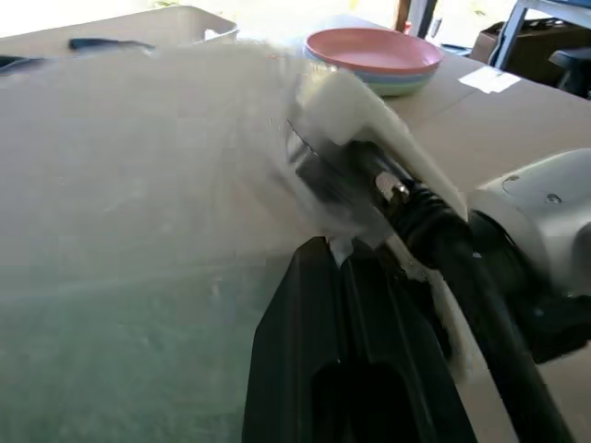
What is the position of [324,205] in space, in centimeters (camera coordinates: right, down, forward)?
(0.7, -0.4, 8.8)

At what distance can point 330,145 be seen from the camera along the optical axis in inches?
3.18

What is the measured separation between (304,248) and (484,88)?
21.92 inches

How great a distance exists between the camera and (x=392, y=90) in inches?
18.73

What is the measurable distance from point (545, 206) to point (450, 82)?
1.538ft

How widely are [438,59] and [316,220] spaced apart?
47.6 centimetres

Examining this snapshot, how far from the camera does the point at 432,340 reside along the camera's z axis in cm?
6.2

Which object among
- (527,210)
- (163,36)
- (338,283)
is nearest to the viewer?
(338,283)

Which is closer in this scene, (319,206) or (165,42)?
(319,206)

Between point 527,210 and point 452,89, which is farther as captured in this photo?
point 452,89

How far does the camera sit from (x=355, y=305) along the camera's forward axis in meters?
0.065

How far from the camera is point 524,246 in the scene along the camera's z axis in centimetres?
11.8

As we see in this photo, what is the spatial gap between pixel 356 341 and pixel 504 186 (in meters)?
0.096

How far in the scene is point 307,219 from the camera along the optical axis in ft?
0.301

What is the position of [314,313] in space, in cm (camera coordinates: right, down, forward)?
(0.3, 1.6, 6.4)

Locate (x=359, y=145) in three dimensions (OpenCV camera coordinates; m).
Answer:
(0.014, -0.017, 0.077)

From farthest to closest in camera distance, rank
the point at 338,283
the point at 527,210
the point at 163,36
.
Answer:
the point at 163,36, the point at 527,210, the point at 338,283

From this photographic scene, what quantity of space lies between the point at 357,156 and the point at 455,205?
0.088 ft

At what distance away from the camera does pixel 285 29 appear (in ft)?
1.999

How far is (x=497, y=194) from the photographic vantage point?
11.5 centimetres

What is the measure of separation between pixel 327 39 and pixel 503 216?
507mm

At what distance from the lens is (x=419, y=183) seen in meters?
0.075
